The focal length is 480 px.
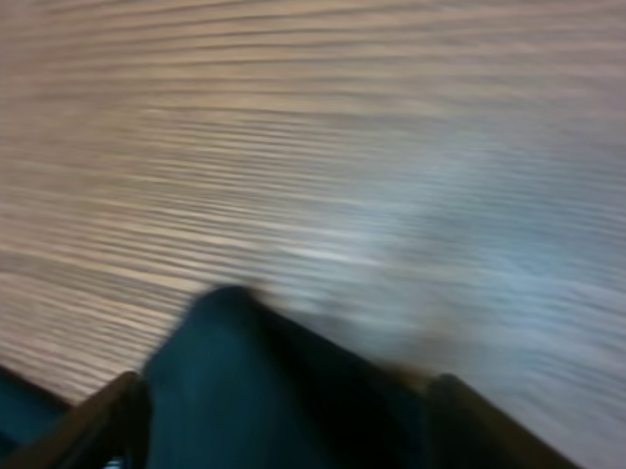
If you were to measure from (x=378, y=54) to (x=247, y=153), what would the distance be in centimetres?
6.9

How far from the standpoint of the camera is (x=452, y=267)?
18.3 centimetres

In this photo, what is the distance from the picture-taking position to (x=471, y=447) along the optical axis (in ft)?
0.246

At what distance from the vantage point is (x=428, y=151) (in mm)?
191

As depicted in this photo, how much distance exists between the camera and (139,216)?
21.6 cm

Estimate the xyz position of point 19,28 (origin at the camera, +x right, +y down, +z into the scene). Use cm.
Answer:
(-16.1, -11.3, 25.1)

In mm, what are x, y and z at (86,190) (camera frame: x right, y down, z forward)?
(-110, -21, 225)

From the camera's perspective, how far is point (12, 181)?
236 mm

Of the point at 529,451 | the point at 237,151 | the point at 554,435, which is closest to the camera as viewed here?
the point at 529,451

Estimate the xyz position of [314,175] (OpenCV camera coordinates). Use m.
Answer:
(0.000, -0.025, 0.200)

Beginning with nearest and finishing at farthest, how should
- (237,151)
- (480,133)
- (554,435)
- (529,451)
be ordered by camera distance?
(529,451)
(554,435)
(480,133)
(237,151)

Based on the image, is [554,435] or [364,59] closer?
[554,435]

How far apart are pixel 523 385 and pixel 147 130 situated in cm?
18.9

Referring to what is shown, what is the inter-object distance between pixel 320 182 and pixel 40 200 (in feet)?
0.466

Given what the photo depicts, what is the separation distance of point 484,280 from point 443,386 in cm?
10.0

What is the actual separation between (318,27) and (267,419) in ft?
0.538

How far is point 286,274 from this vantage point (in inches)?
7.75

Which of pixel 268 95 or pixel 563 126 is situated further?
pixel 268 95

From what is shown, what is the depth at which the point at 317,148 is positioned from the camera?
20.2 centimetres

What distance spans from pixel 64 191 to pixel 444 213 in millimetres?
178

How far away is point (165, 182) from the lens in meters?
0.216

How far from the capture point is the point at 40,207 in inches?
9.05

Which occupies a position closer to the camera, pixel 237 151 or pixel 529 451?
pixel 529 451
